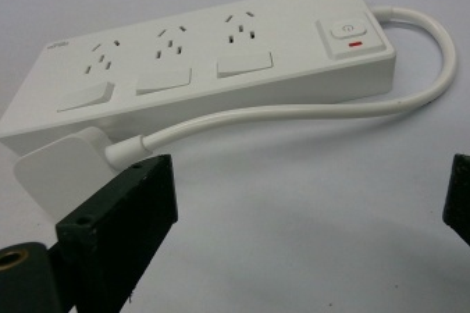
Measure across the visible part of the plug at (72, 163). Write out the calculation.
True span ~ 4.2 cm
Opposite edges: (32, 195), (107, 136)
Span in the image = sqrt((107 - 32)**2 + (195 - 136)**2) = 95 px
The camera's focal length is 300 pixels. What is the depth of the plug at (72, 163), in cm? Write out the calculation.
Depth = focal length * true span / span in the image = 300 * 4.2 / 95 = 13.3 cm
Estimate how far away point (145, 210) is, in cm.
7.6
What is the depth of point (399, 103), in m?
0.147
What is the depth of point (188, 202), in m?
0.146
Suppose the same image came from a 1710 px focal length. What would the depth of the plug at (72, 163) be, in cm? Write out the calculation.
Depth = focal length * true span / span in the image = 1710 * 4.2 / 95 = 75.6 cm
